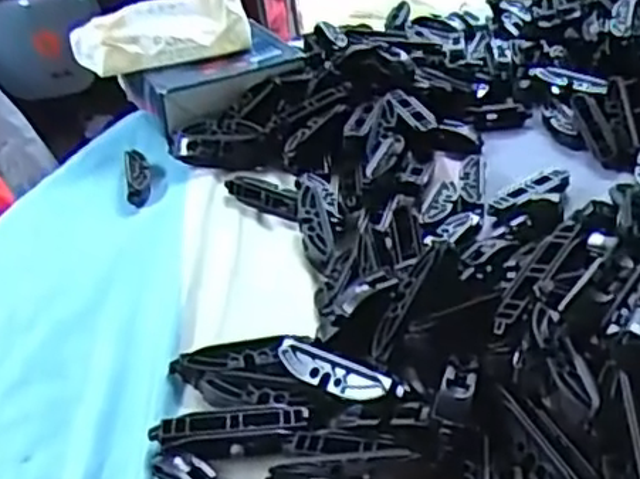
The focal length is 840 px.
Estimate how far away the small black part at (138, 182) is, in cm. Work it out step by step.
Edge pixels: (135, 149), (139, 208)
Real size ~ 4.7 cm
Size in pixels = sqrt((139 - 135)**2 + (208 - 149)**2) = 59 px
Depth = focal length * real size / size in pixels = 840 * 4.7 / 59 = 66.9 cm
